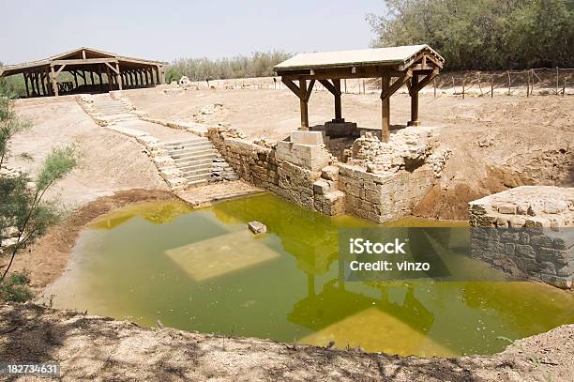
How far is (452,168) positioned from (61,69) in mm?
23021

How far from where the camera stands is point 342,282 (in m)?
8.02

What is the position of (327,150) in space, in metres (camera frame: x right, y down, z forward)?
(1.14, -1.13, 12.01)

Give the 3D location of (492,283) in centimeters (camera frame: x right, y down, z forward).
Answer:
(352, 159, 736)

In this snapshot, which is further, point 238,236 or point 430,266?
point 238,236

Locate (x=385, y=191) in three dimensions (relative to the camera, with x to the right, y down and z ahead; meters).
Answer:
(2.28, 0.00, 10.00)

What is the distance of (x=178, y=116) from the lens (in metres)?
21.9

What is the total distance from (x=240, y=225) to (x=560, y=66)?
20864 millimetres

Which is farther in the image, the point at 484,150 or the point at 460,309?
the point at 484,150

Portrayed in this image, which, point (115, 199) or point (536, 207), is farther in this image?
point (115, 199)

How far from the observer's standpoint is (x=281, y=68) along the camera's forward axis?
11828mm

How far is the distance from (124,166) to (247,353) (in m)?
12.4

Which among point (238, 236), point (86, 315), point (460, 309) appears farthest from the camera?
point (238, 236)

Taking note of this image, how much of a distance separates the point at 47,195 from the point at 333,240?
28.3 ft

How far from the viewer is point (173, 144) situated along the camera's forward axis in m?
15.8

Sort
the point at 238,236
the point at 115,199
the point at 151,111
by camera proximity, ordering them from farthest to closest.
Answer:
the point at 151,111, the point at 115,199, the point at 238,236

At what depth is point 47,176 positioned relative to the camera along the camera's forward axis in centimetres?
690

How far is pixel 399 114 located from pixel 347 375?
1445cm

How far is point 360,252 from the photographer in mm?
9430

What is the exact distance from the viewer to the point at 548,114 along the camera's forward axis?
1345 cm

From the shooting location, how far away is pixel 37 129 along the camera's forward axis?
19828 millimetres

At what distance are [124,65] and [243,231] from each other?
22494 millimetres

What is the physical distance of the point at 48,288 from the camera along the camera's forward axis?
26.0 ft
